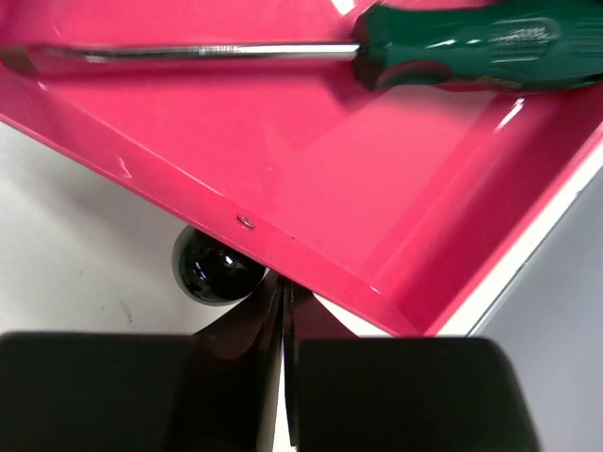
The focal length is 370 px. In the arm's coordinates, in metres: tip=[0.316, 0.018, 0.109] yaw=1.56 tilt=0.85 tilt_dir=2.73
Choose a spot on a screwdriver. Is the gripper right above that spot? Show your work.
Screwdriver: pixel (522, 46)
Going straight down, the gripper lands at: (286, 272)
Gap right in the picture ≈ 0.053 m
Gap up in the picture ≈ 0.077 m
Picture right, in the arm's axes = (cos(yaw), sin(yaw)) = (cos(1.56), sin(1.56)) = (0.011, 1.000)
Picture up, in the arm's axes = (-sin(yaw), cos(yaw)) = (-1.000, 0.011)
Move = gap right × picture right + gap up × picture up = 0.053 × (0.011, 1.000) + 0.077 × (-1.000, 0.011) = (-0.076, 0.054) m
New position = tip + move = (0.316, 0.018) + (-0.076, 0.054) = (0.240, 0.072) m
Length of the move = √((-0.076)² + 0.054²) = 0.093 m
Lined up (within 0.02 m)? 0.093 ≥ 0.02, so no
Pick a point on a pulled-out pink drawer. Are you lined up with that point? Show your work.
Pulled-out pink drawer: pixel (383, 200)
Going straight down, the gripper lands at: (286, 272)
Gap right in the picture ≈ 0.036 m
Gap up in the picture ≈ 0.029 m
Picture right, in the arm's axes = (cos(yaw), sin(yaw)) = (cos(1.56), sin(1.56)) = (0.011, 1.000)
Picture up, in the arm's axes = (-sin(yaw), cos(yaw)) = (-1.000, 0.011)
Move = gap right × picture right + gap up × picture up = 0.036 × (0.011, 1.000) + 0.029 × (-1.000, 0.011) = (-0.029, 0.036) m
New position = tip + move = (0.316, 0.018) + (-0.029, 0.036) = (0.287, 0.054) m
Length of the move = √((-0.029)² + 0.036²) = 0.046 m
Lined up (within 0.02 m)? 0.046 ≥ 0.02, so no
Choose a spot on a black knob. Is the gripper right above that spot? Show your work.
Black knob: pixel (214, 272)
Going straight down, the gripper lands at: (286, 272)
Gap right in the picture ≈ -0.033 m
Gap up in the picture ≈ 0.008 m
Picture right, in the arm's axes = (cos(yaw), sin(yaw)) = (cos(1.56), sin(1.56)) = (0.011, 1.000)
Picture up, in the arm's axes = (-sin(yaw), cos(yaw)) = (-1.000, 0.011)
Move = gap right × picture right + gap up × picture up = -0.033 × (0.011, 1.000) + 0.008 × (-1.000, 0.011) = (-0.008, -0.033) m
New position = tip + move = (0.316, 0.018) + (-0.008, -0.033) = (0.308, -0.015) m
Length of the move = √((-0.008)² + (-0.033)²) = 0.034 m
Lined up (within 0.02 m)? 0.034 ≥ 0.02, so no
